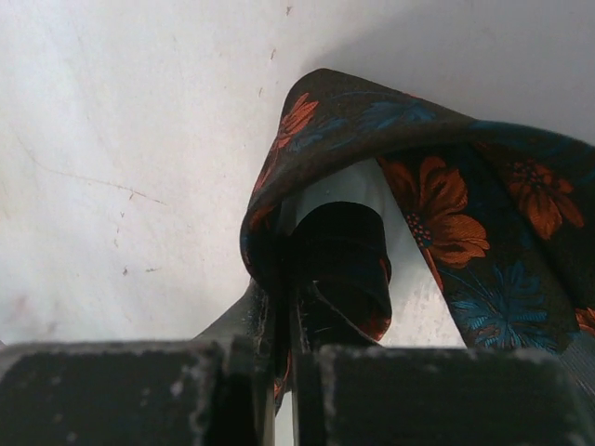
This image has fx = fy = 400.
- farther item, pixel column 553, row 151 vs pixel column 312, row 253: Pixel column 312, row 253
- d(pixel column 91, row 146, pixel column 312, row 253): 0.175 metres
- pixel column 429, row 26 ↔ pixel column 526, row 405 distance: 0.111 metres
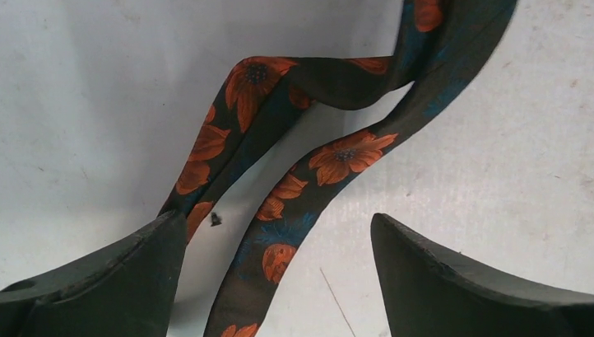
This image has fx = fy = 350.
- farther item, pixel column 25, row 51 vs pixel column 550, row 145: Pixel column 550, row 145
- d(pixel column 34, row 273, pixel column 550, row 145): 0.272 metres
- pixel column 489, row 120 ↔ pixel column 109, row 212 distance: 0.190 metres
